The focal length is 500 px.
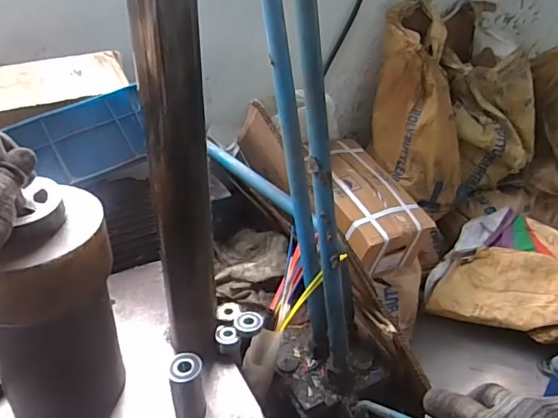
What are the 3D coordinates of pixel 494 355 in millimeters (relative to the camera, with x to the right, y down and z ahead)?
(572, 386, 1294)

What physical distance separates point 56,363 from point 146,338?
165 millimetres

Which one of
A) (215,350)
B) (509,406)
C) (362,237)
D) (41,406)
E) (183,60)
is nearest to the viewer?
(509,406)

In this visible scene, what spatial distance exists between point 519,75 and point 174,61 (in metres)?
1.188

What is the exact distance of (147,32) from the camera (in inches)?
18.21

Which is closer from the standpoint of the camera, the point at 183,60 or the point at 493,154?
the point at 183,60

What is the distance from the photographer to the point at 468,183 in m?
1.496

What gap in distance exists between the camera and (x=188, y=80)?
1.625 feet

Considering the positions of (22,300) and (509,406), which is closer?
(509,406)

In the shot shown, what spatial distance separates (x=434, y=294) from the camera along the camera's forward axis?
137.8cm

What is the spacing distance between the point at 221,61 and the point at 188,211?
0.731m

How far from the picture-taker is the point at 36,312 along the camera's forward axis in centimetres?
51.5

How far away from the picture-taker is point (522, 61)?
1316mm

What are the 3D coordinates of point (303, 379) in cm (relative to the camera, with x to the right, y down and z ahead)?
(3.9, 26.3, 77.6)

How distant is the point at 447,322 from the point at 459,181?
0.420 m

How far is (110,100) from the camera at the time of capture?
80.0cm

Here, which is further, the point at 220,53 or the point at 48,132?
the point at 220,53

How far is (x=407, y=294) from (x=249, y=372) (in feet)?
2.082

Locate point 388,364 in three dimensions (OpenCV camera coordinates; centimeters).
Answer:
(18.3, 25.9, 82.6)

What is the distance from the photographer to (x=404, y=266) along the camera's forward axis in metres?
1.257

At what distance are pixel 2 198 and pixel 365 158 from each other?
40.28 inches

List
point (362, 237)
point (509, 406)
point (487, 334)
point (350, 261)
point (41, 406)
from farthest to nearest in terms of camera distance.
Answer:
point (487, 334)
point (362, 237)
point (350, 261)
point (41, 406)
point (509, 406)

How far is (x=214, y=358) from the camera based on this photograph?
27.67 inches
